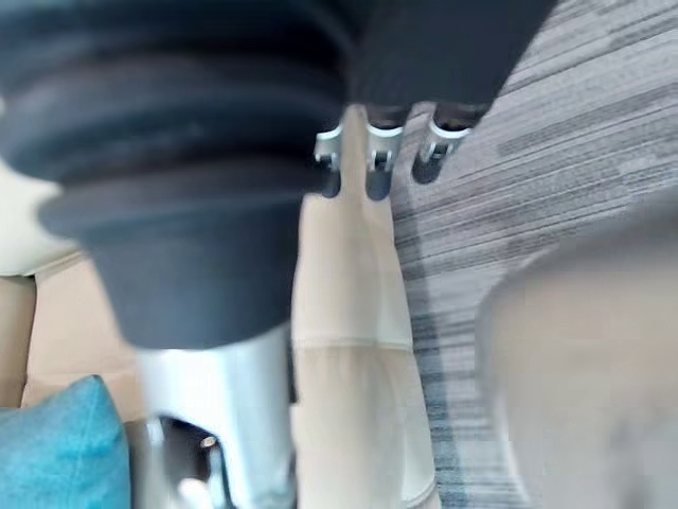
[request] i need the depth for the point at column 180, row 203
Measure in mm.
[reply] Maybe 53mm.
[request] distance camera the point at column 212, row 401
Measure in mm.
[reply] The depth is 62mm.
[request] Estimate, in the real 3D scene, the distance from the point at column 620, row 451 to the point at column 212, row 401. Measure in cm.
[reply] ~22.8cm
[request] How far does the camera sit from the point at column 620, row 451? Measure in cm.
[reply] Estimated at 17.4cm.
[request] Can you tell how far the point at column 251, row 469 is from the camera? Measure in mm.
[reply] The camera is 64mm from the point at column 251, row 469.
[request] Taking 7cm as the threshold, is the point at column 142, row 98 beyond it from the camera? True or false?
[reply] False.
